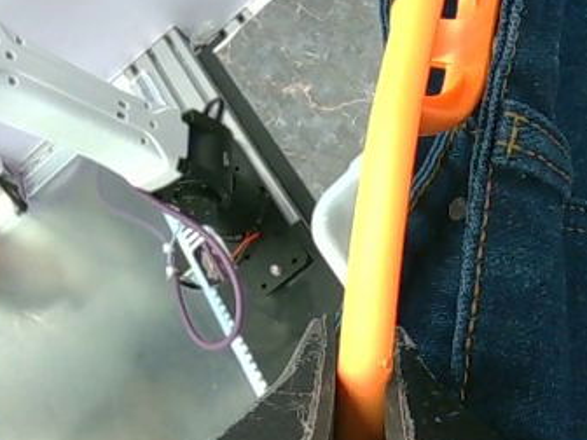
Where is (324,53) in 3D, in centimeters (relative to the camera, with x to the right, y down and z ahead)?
(3.6, -18.7, 77.5)

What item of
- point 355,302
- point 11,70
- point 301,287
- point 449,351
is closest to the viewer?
point 355,302

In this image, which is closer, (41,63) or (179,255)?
(41,63)

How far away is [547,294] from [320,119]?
0.615 m

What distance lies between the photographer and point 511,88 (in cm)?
14.6

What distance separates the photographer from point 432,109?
13.6 centimetres

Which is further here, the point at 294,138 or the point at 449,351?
the point at 294,138

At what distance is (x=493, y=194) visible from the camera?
0.142m

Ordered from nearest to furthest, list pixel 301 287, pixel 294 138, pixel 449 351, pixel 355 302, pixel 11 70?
pixel 355 302
pixel 449 351
pixel 11 70
pixel 301 287
pixel 294 138

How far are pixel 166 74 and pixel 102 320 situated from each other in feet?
1.034

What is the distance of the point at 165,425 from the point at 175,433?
0.67 inches

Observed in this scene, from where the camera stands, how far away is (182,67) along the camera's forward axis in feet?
2.872

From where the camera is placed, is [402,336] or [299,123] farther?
[299,123]

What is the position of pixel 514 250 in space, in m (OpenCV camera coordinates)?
(0.047, 0.007, 0.142)

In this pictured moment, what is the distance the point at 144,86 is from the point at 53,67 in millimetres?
380

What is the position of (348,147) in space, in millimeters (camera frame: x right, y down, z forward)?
(58, -75, 711)

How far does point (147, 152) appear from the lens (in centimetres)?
57.2

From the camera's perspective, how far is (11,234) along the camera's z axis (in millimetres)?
926

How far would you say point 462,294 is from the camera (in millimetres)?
140

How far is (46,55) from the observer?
524 millimetres

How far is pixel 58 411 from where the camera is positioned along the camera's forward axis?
0.776 m

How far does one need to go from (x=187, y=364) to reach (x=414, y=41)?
0.630 m

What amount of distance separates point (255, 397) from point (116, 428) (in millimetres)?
172
